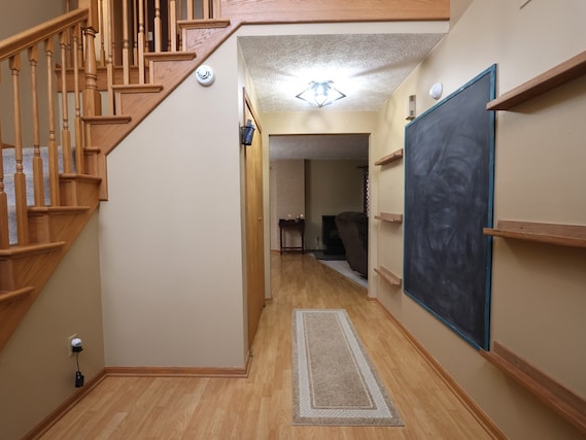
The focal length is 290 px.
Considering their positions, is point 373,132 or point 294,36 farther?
point 373,132

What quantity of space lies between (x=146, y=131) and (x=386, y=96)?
2.30 m

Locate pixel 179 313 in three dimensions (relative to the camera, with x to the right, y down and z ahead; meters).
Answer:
(-0.76, 0.62, 1.91)

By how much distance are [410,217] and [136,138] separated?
2.14 meters

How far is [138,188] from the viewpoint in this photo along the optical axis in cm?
186

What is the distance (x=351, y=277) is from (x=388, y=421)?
10.2 ft

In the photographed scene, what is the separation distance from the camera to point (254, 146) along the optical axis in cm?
265

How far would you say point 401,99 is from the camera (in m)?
2.68

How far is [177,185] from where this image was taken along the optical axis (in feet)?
6.12

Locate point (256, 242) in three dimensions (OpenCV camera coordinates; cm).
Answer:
(-34, 21, 269)

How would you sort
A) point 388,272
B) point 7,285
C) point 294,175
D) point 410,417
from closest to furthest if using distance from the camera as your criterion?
1. point 7,285
2. point 410,417
3. point 388,272
4. point 294,175

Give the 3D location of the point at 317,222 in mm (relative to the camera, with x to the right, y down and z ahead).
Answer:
(628, 49, 7493)

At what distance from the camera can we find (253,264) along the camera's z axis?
2464 millimetres

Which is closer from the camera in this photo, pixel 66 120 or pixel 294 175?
pixel 66 120

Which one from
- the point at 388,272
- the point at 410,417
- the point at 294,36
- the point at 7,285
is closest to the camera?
the point at 7,285

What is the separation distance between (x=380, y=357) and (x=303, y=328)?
0.77 meters

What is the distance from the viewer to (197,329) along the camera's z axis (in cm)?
192

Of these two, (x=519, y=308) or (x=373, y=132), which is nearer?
(x=519, y=308)

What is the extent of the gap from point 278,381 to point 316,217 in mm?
5732

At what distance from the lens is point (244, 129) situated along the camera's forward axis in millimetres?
1989

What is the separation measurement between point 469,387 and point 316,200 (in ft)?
19.7

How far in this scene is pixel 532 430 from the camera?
4.09 feet

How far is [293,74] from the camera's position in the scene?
95.2 inches
